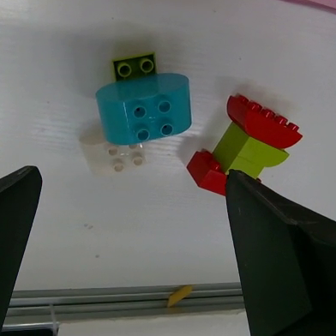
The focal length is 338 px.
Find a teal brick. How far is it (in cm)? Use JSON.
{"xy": [144, 109], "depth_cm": 20.7}
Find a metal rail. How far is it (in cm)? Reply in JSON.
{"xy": [125, 298], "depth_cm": 37.3}
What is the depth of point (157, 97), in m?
0.210
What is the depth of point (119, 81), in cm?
23.8
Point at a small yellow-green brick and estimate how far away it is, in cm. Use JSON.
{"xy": [135, 67], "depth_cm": 23.8}
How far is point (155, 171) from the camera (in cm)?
30.3
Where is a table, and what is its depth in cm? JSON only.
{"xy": [134, 254], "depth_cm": 34.4}
